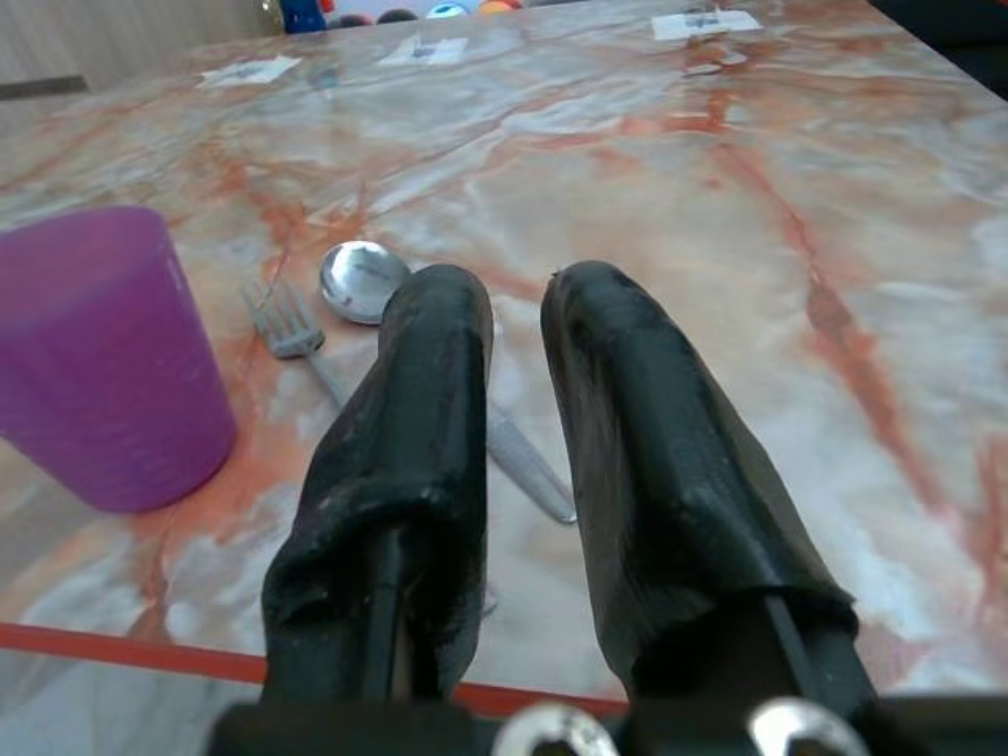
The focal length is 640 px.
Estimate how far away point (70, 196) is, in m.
0.488
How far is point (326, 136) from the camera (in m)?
0.520
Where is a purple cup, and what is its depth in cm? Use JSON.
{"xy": [114, 400], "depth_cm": 18.1}
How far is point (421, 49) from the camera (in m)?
0.745
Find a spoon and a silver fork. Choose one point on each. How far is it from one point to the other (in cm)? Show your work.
Spoon: pixel (363, 274), depth ≈ 28.2 cm
Silver fork: pixel (292, 334), depth ≈ 28.5 cm
Gap in the image plane ≈ 4.2 cm
Depth gap = 28.5 − 28.2 = 0.3 cm
Distance = √(gap in the image plane² + depth gap²) = √(4.2² + 0.3²) = 4.2 cm
